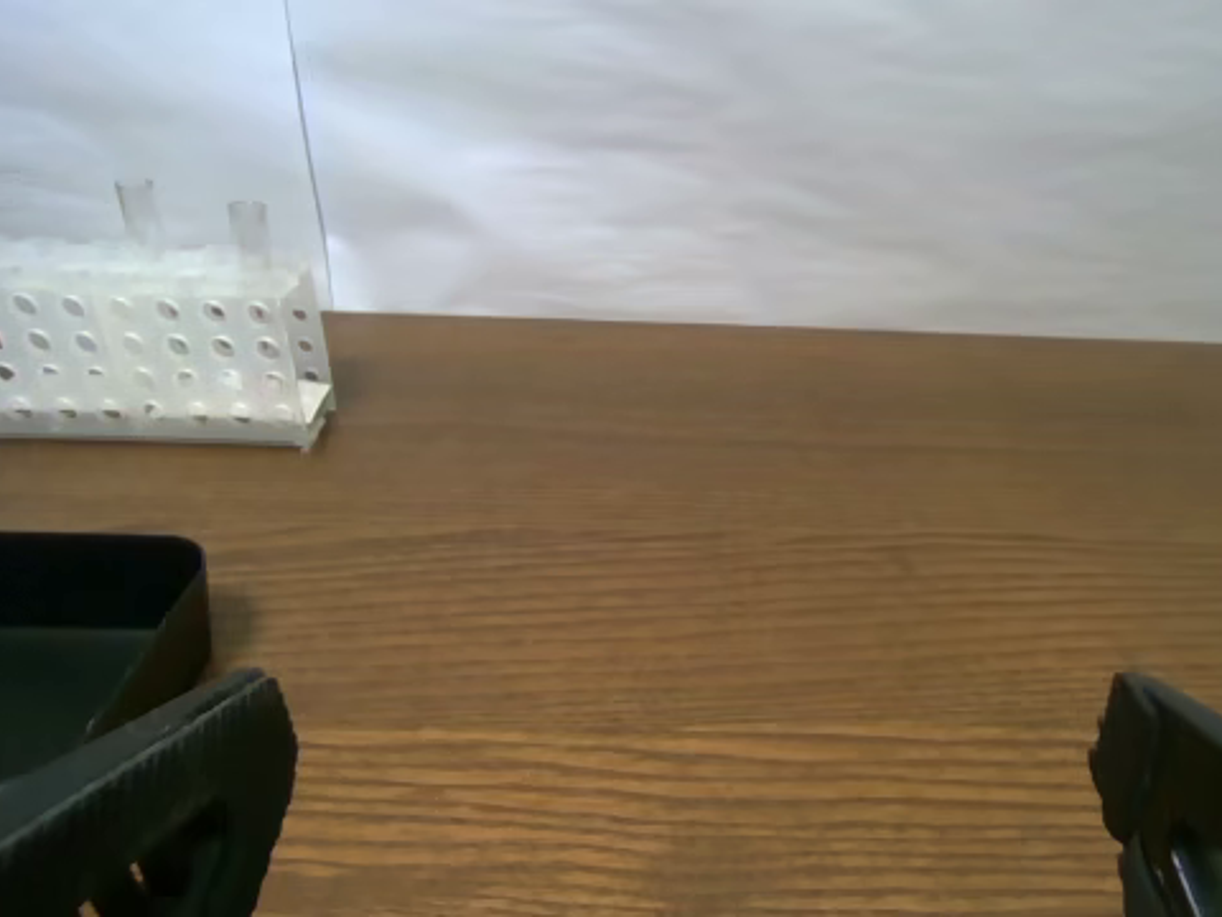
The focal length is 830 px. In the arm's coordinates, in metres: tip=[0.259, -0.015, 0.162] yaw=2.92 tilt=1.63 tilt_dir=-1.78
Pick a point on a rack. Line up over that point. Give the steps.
Rack: pixel (123, 357)
Spot straight below the gripper: below the picture
Offset right in the picture ≈ -0.309 m
Offset up in the picture ≈ 0.301 m
Picture right, in the arm's axes = (cos(yaw), sin(yaw)) = (cos(2.92), sin(2.92)) = (-0.976, 0.220)
Picture up, in the arm's axes = (-sin(yaw), cos(yaw)) = (-0.220, -0.976)
Move = offset right × picture right + offset up × picture up = -0.309 × (-0.976, 0.220) + 0.301 × (-0.220, -0.976) = (0.235, -0.362) m
Target = tip + move = (0.259, -0.015) + (0.235, -0.362) = (0.494, -0.377) m
Length of the move = √(0.235² + (-0.362)²) = 0.432 m
Lined up before the move (within 0.02 m)? 0.432 ≥ 0.02, so no
